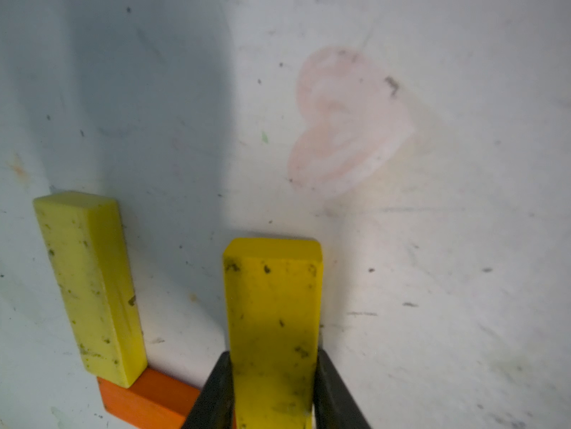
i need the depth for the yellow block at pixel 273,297 7.2 centimetres
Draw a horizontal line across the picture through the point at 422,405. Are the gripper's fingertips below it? no
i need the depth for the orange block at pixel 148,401 11.7 centimetres
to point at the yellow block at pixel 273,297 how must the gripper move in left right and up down 0.1 centimetres right; 3.7 centimetres up
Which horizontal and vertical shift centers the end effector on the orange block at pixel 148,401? 5.9 centimetres left; 3.7 centimetres down
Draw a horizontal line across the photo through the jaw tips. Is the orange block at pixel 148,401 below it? yes
